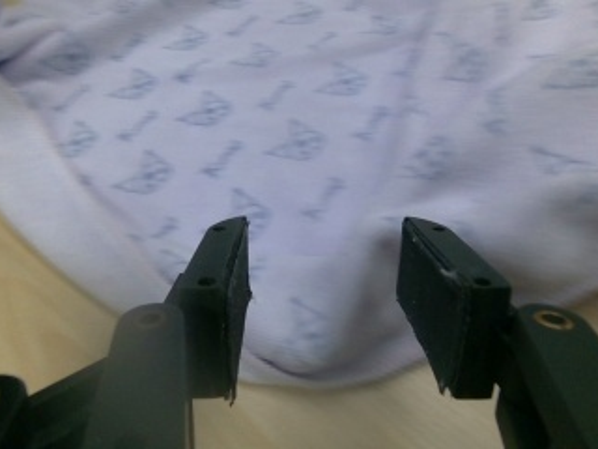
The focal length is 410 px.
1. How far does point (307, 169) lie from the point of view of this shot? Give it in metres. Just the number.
0.20
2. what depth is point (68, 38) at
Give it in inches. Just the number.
11
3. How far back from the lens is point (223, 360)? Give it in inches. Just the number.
3
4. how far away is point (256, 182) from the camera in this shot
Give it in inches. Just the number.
8
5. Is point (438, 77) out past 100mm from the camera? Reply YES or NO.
YES
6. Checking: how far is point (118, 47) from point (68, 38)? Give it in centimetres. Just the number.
4
